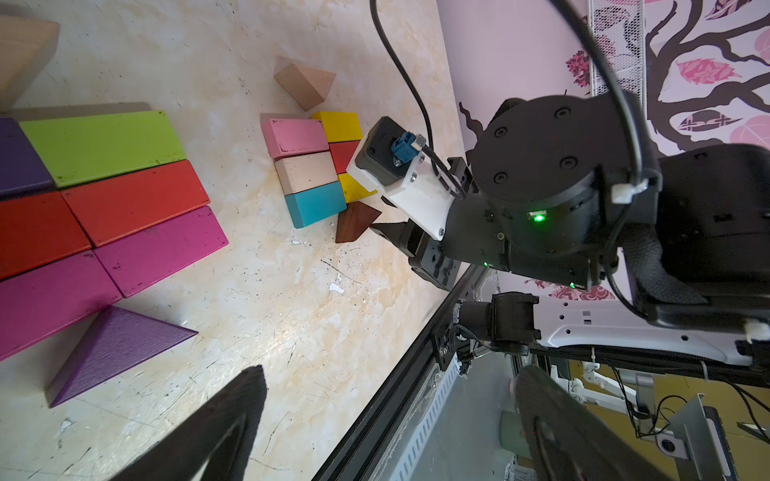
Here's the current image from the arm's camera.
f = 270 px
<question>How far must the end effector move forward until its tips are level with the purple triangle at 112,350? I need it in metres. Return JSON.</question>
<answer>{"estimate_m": 0.029}</answer>
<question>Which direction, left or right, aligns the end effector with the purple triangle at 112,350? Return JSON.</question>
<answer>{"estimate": "left"}</answer>
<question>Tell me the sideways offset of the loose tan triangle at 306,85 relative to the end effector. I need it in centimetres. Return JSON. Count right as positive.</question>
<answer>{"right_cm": -7.5}</answer>
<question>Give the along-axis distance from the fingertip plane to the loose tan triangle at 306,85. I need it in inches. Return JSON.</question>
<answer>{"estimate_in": 8.6}</answer>
